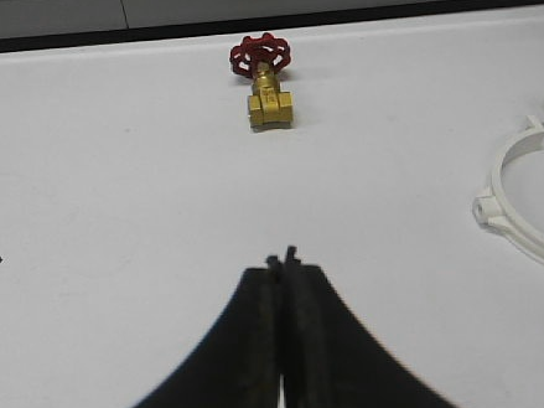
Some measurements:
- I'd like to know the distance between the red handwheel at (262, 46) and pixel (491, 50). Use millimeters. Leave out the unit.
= 212
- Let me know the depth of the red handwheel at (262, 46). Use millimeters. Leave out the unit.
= 488
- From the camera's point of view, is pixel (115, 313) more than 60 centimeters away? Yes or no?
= No
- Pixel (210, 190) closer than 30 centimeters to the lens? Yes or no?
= No
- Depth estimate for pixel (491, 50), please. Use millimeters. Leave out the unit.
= 540
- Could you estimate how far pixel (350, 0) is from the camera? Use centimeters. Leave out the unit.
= 56.1
